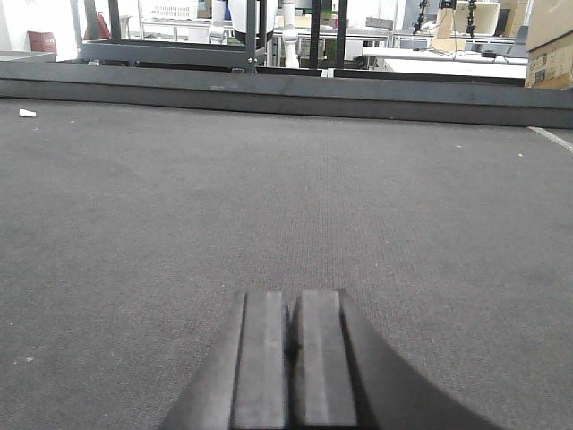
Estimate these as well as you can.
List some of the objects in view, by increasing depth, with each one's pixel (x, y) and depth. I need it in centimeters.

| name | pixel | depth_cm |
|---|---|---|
| cardboard box | [551, 64] | 94.9 |
| cardboard box | [550, 20] | 95.2 |

